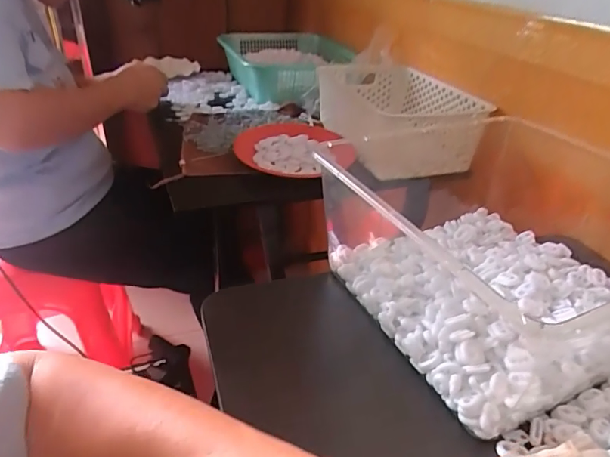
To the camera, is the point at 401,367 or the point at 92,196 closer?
the point at 401,367

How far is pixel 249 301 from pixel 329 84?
574mm

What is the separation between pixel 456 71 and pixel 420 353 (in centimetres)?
83.2

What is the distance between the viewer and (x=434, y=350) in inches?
15.72

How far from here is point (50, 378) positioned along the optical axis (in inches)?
11.04

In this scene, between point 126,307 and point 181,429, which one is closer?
point 181,429

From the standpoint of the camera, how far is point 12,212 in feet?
2.648

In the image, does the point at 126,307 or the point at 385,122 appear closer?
the point at 385,122

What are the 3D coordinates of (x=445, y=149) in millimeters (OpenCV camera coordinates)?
(225, -127, 730)

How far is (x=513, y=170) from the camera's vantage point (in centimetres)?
60.9

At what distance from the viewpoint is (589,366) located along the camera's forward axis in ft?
1.248

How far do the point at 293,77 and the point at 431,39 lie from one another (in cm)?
30.2

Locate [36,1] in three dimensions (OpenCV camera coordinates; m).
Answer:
(-0.458, -0.388, 0.782)

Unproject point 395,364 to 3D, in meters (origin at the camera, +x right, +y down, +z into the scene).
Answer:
(0.090, 0.135, 0.451)

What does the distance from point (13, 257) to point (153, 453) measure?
76.7cm

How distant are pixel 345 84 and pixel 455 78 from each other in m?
0.319

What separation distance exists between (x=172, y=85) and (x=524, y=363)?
3.067ft

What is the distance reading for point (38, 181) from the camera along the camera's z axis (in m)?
0.794

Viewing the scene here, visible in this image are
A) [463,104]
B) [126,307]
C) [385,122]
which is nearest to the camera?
[385,122]

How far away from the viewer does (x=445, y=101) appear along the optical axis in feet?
2.773

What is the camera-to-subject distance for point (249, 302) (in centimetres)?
47.3

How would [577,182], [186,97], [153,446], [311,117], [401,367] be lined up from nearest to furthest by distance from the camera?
[153,446], [401,367], [577,182], [311,117], [186,97]

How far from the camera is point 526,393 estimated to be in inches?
13.77
